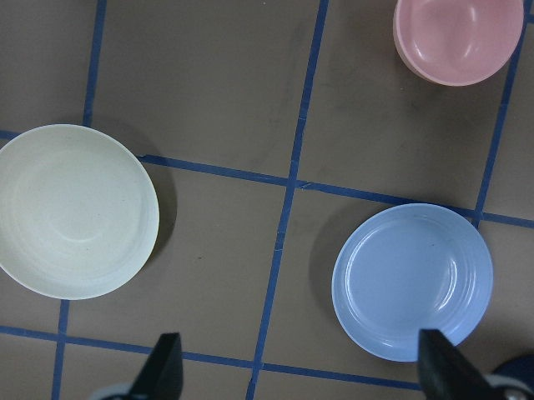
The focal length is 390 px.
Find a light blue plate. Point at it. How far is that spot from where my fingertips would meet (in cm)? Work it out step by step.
Where the fingertips would meet: at (298, 342), depth ≈ 16.0 cm
Light blue plate: at (414, 268), depth ≈ 48.9 cm
Ahead = object depth − fingertip depth = 48.9 − 16.0 = 32.9 cm
Right of the fingertips ≈ 17.0 cm
Down from the fingertips ≈ 3.1 cm
Total distance = √(ahead² + right² + down²) = √(32.9² + 17.0² + 3.1²) = 37.2 cm
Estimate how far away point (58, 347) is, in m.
0.484
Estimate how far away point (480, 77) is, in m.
0.417
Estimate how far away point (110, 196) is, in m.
0.455
